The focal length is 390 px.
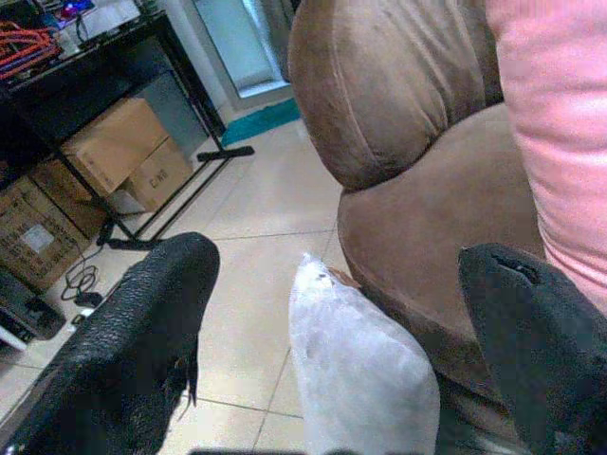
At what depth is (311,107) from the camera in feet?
1.816

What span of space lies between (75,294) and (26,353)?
24.4 cm

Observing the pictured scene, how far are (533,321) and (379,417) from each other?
1.292ft

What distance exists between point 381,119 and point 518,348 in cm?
52.3

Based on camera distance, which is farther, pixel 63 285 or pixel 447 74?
pixel 63 285

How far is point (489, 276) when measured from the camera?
8.7 centimetres

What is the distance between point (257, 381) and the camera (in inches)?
34.18

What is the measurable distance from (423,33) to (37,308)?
140.6 cm

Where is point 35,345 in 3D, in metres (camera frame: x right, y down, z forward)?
(-0.916, 0.394, 1.283)

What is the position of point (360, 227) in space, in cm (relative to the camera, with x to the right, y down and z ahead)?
(7.7, -0.2, 56.4)

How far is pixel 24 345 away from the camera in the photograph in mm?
1283

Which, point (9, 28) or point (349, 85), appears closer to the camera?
point (349, 85)

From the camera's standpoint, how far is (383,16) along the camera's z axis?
563 millimetres

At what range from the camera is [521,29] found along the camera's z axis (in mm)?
255

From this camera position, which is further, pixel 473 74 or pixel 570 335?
pixel 473 74

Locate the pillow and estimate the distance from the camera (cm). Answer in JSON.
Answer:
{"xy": [365, 371], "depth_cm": 40.6}

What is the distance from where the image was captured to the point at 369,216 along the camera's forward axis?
565mm

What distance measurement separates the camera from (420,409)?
0.405m
